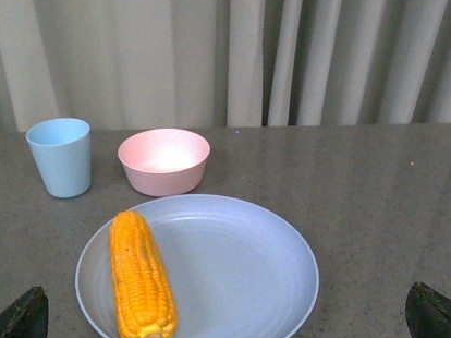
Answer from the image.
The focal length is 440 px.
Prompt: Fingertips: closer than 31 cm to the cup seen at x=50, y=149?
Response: no

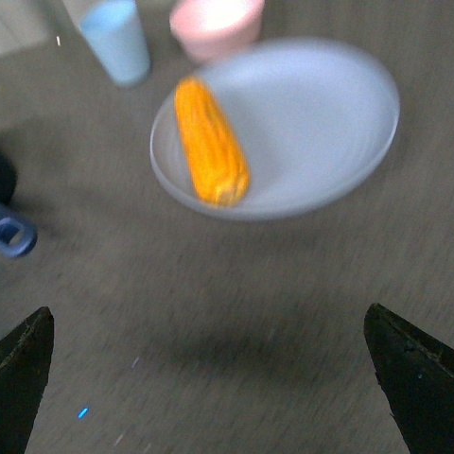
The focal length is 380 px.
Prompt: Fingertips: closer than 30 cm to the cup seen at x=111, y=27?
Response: no

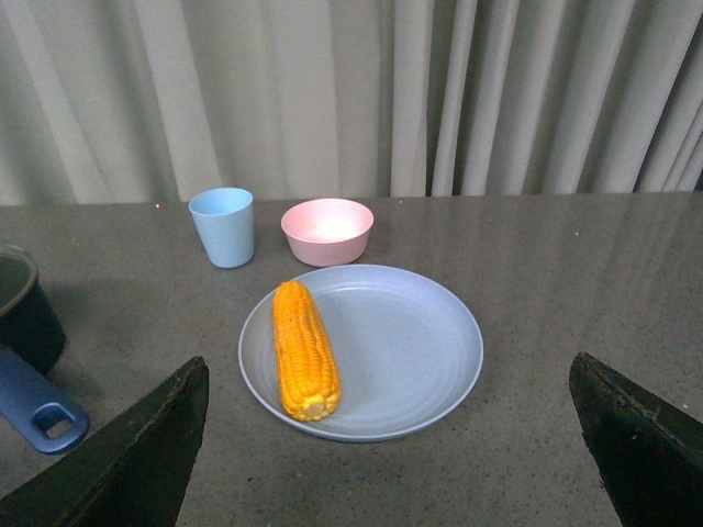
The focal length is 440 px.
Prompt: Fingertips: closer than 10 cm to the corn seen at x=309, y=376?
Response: no

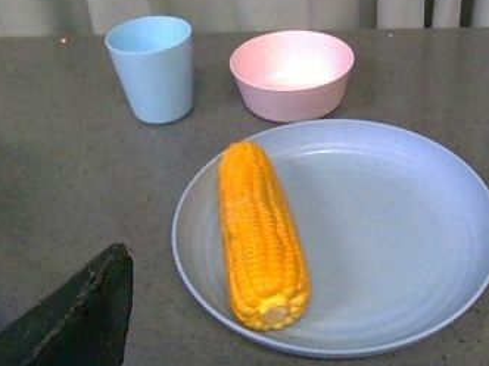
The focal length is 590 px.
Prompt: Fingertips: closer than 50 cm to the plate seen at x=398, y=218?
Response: yes

